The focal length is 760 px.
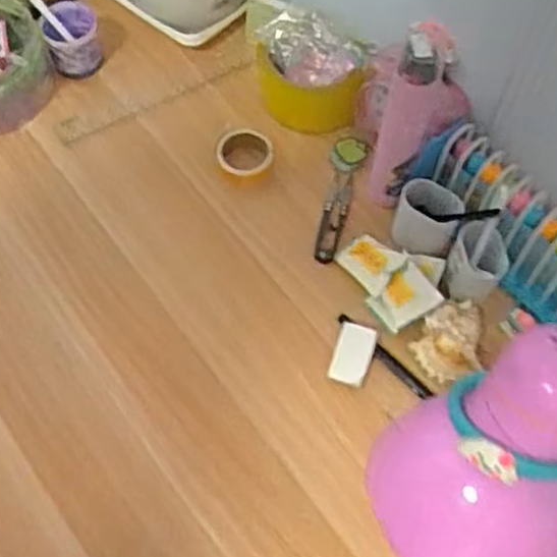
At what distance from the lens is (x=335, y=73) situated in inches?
27.36

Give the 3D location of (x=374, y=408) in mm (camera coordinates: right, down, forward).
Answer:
(76, 103, 601)

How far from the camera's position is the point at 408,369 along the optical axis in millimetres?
612

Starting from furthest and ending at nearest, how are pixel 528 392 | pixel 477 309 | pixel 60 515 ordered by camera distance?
pixel 477 309 → pixel 60 515 → pixel 528 392

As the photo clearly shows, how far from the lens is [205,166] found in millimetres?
688

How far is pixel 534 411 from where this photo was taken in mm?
340

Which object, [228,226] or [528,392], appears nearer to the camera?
[528,392]

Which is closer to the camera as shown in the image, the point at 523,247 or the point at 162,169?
the point at 523,247

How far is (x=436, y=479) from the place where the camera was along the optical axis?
1.271 ft

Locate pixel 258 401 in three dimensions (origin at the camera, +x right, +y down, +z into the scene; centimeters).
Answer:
(-1.6, 9.8, 60.1)

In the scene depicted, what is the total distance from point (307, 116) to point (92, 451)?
1.182 feet

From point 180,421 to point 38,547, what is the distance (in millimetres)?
135

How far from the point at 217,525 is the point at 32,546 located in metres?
0.134

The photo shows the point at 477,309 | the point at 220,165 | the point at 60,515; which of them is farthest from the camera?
the point at 220,165

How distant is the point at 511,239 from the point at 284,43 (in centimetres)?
27.0

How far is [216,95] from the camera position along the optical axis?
28.86 inches

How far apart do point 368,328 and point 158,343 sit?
171 mm

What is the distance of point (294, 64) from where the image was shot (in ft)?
2.278

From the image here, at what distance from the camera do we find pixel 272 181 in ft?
2.268

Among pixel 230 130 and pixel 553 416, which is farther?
pixel 230 130

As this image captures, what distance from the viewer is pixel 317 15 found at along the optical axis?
0.689 m

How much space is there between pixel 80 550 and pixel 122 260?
0.233 m

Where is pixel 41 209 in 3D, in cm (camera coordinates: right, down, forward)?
(-20.7, -6.1, 66.8)
